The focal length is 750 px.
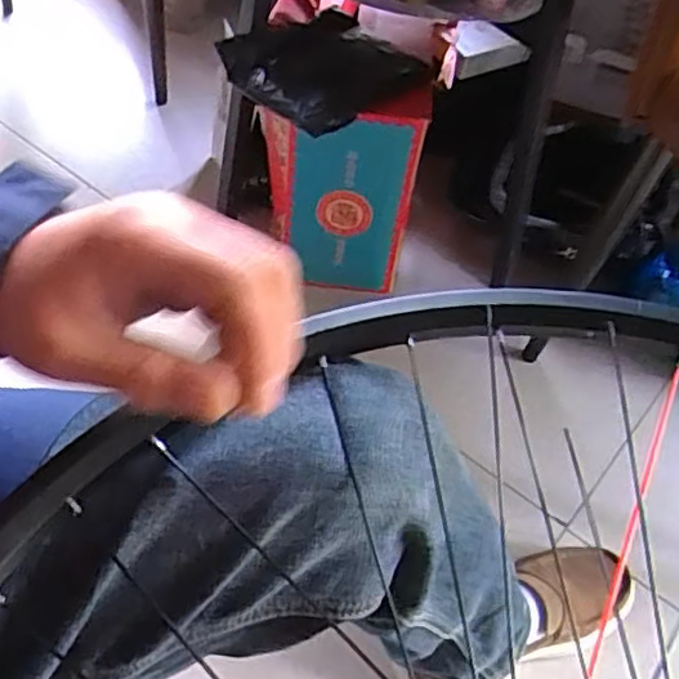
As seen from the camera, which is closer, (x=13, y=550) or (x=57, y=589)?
(x=13, y=550)

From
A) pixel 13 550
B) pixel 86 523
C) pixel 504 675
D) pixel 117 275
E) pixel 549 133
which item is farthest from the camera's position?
pixel 549 133

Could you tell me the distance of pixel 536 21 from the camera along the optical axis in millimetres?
801

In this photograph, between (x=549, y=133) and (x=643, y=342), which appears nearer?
(x=643, y=342)

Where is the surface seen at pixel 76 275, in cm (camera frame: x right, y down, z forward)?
(-9.7, -2.4, 27.5)

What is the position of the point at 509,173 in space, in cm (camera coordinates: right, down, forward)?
(23.8, -23.2, 105.6)

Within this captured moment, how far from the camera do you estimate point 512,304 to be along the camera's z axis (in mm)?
385

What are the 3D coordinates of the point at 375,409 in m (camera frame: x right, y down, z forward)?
(0.018, 0.034, 0.366)

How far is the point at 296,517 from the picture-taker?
0.346m

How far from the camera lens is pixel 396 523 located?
1.200ft

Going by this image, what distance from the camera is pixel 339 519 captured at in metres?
0.351

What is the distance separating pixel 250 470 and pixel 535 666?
55.9 cm

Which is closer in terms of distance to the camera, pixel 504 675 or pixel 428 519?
pixel 428 519

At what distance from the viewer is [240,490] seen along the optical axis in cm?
34.8

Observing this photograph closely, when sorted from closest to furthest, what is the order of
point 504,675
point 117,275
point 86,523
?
point 117,275 → point 86,523 → point 504,675

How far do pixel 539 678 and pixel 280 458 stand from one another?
560 mm

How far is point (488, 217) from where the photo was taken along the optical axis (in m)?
1.060

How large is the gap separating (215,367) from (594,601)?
2.029 feet

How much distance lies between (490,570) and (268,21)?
0.768m

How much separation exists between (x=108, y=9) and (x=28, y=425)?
1.428 meters

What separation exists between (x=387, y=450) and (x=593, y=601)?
49.8 cm

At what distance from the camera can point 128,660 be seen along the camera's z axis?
0.367 meters

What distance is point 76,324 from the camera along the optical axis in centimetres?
27.4
